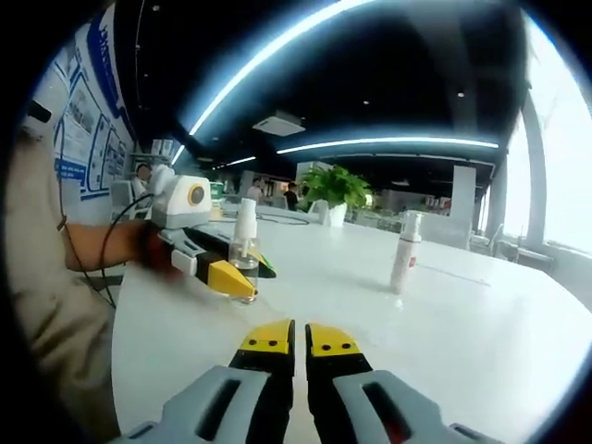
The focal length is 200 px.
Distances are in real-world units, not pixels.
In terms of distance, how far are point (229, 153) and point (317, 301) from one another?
5.697m

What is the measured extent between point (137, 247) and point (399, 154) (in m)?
5.123

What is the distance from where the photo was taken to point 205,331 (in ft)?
0.431

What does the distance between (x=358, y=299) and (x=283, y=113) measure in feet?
13.190

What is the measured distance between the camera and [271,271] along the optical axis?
212 mm

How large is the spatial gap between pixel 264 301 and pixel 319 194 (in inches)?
30.63

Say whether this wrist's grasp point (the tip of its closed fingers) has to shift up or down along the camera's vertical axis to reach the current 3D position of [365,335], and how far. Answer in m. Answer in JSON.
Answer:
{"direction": "down", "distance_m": 0.047}

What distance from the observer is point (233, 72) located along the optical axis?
215.3 centimetres

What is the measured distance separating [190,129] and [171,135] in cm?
58.4

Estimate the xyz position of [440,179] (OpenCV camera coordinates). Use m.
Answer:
(3.660, -1.297, 4.235)

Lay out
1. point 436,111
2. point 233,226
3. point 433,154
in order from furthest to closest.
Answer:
point 433,154, point 436,111, point 233,226

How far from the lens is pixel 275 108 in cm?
326.2

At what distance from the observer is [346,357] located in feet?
0.222

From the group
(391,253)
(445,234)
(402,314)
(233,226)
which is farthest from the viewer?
(445,234)

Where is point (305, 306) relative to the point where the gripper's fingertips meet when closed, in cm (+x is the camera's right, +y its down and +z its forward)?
(-1.0, 3.3, 8.0)

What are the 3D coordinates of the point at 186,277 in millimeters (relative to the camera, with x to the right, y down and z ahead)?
(-156, 65, 220)

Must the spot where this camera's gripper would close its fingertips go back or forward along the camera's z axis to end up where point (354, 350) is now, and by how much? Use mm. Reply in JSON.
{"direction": "back", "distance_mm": 55}

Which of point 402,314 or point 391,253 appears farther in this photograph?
point 391,253

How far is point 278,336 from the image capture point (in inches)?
3.25

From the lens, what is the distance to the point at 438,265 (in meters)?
0.434

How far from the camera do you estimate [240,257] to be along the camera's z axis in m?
0.184

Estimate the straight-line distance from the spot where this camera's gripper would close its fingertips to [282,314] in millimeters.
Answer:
75

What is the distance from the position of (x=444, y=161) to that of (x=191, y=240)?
219.64 inches

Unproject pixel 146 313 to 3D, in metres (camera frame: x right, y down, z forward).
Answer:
(-0.145, 0.078, 0.124)

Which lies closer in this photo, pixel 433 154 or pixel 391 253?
pixel 391 253

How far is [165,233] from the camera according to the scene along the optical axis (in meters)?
0.180
